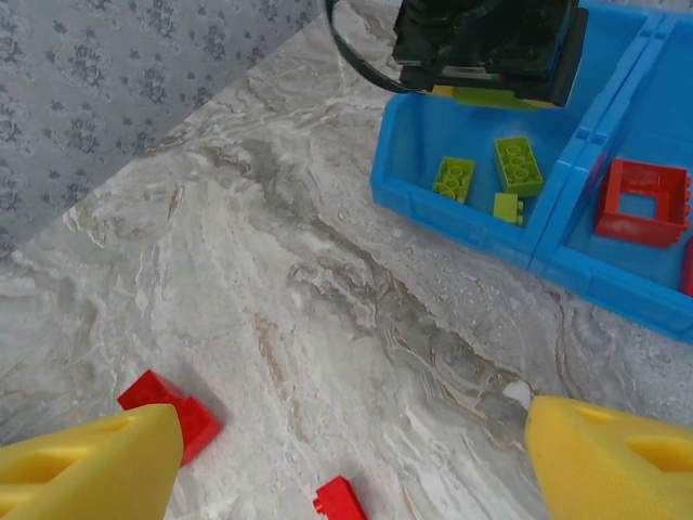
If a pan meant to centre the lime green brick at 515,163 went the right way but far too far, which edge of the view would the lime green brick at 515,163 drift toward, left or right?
Left.
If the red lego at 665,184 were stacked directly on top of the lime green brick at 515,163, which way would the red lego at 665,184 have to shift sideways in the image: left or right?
Left.
